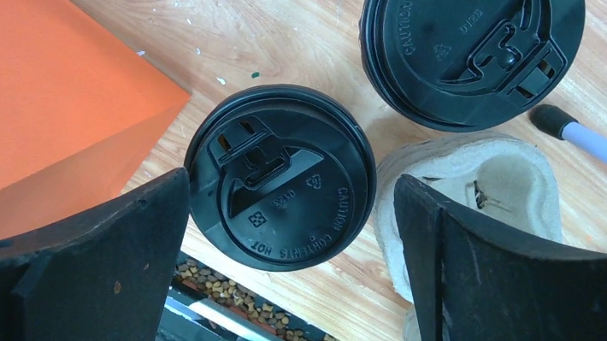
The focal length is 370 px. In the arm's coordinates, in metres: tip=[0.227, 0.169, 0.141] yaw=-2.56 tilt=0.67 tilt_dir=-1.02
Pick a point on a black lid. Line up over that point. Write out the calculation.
Black lid: at (471, 22)
Going straight down, the gripper lands at: (291, 173)
Offset right in the picture ≈ 0.073 m
Offset up in the picture ≈ 0.061 m
Picture right, in the arm's axes = (cos(yaw), sin(yaw)) = (cos(-2.56), sin(-2.56)) = (-0.836, -0.549)
Picture up, in the arm's axes = (-sin(yaw), cos(yaw)) = (0.549, -0.836)
Move = offset right × picture right + offset up × picture up = 0.073 × (-0.836, -0.549) + 0.061 × (0.549, -0.836) = (-0.028, -0.091) m
Target = tip + move = (0.227, 0.169) + (-0.028, -0.091) = (0.199, 0.078) m
Distance to move = √((-0.028)² + (-0.091)²) = 0.095 m
Lined up before moving (within 0.02 m)? 0.095 ≥ 0.02, so no
